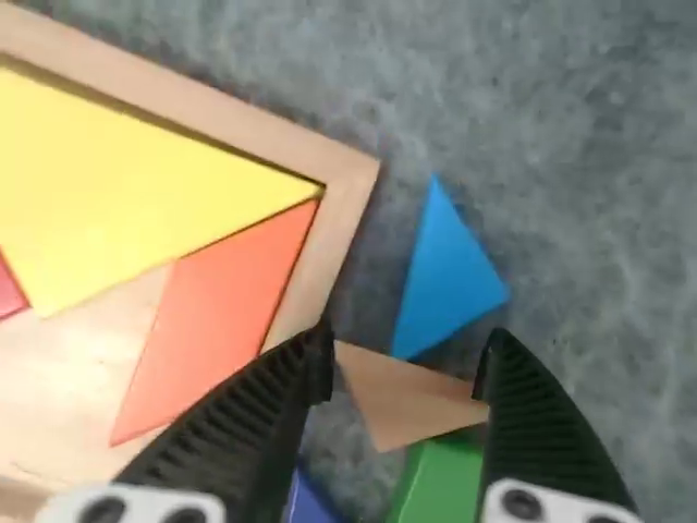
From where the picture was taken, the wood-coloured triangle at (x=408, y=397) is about 12 cm away.
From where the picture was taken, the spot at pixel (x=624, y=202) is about 12 cm away.
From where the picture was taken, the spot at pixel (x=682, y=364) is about 13 cm away.
